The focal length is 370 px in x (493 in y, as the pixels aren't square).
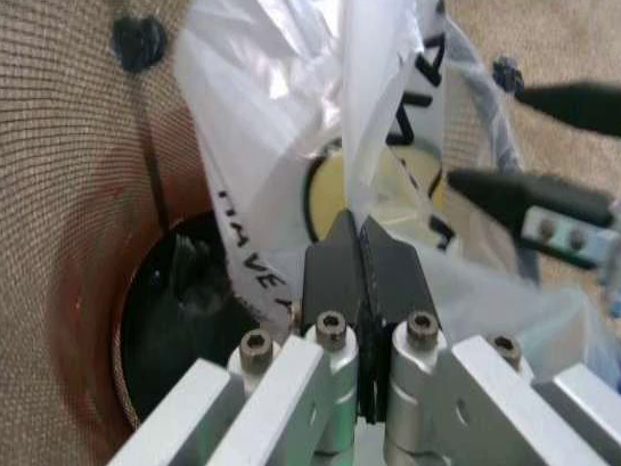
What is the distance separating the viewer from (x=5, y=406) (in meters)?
0.307

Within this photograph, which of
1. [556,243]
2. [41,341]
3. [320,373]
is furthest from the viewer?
[41,341]

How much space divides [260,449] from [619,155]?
0.730 m

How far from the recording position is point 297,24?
0.168m

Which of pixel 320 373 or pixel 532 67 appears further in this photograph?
pixel 532 67

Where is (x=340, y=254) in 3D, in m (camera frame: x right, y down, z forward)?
(0.009, 0.005, 0.116)

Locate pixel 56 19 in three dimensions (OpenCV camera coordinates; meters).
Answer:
(-0.277, -0.174, 0.405)

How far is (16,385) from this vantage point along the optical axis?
31.3 cm

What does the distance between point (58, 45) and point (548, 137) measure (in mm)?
651

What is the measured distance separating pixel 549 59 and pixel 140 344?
676mm

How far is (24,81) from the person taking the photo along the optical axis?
1.244 feet

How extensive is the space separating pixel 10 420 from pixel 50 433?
3.1 cm

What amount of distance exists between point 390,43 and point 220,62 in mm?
83

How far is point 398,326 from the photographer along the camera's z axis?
0.091 meters

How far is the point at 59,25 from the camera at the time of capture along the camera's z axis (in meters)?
0.405

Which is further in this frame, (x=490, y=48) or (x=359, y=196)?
(x=490, y=48)

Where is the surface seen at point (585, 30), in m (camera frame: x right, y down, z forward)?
(0.495, -0.274, 0.642)

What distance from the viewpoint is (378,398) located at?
0.100 meters

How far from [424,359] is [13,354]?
1.207 ft

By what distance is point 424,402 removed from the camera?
87 mm

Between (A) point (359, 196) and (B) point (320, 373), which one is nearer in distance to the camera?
(B) point (320, 373)

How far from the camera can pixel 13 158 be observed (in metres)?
0.357

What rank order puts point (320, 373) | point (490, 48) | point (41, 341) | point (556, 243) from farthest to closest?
point (490, 48) → point (41, 341) → point (556, 243) → point (320, 373)
